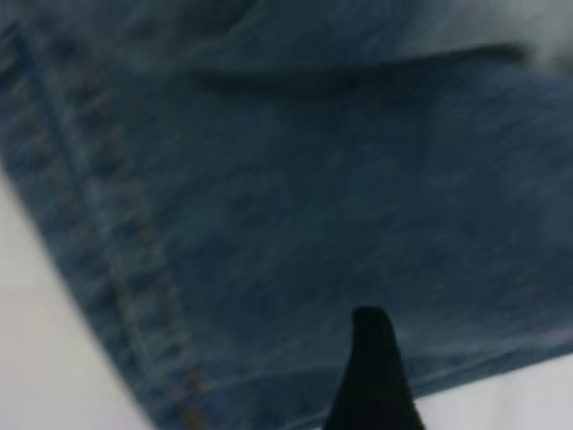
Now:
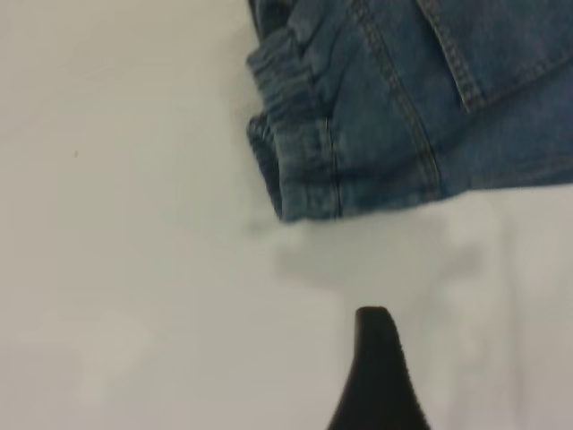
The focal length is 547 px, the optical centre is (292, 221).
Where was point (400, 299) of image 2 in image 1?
out of view
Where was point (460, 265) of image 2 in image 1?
out of view
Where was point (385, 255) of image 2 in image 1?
out of view
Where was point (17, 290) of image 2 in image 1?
out of view
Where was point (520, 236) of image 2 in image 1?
out of view
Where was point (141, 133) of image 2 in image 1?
out of view
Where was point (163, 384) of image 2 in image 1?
out of view
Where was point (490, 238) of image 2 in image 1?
out of view
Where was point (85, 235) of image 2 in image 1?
out of view
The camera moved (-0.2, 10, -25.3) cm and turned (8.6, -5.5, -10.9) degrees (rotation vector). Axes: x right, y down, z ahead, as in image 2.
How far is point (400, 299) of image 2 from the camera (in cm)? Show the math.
Match in image 1: out of view, so can't triangulate
Depth by eye ≈ 39.9 cm
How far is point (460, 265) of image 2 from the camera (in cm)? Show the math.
Match in image 1: out of view, so can't triangulate
Depth by eye ≈ 40.4 cm
